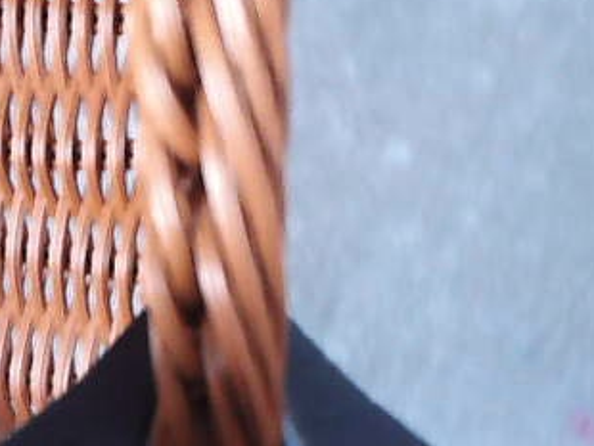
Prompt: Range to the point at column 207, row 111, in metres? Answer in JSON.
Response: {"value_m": 0.083}

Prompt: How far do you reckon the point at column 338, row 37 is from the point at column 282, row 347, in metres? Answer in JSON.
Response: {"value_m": 0.303}

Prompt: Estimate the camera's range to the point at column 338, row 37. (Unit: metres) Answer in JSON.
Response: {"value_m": 0.377}

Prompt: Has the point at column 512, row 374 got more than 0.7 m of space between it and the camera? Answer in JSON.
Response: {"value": false}

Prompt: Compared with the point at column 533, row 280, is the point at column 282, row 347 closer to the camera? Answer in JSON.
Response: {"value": true}

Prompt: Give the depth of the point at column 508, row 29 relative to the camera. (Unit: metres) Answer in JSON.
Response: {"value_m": 0.366}

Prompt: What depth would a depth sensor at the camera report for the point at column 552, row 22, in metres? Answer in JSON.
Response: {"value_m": 0.363}

